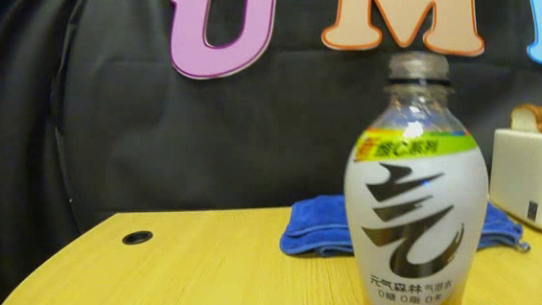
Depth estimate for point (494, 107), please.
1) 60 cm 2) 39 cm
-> 1)
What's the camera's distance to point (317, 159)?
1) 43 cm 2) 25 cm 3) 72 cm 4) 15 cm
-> 3)
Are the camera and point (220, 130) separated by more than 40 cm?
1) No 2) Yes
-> 2)
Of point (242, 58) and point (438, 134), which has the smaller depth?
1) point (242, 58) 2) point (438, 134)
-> 2)
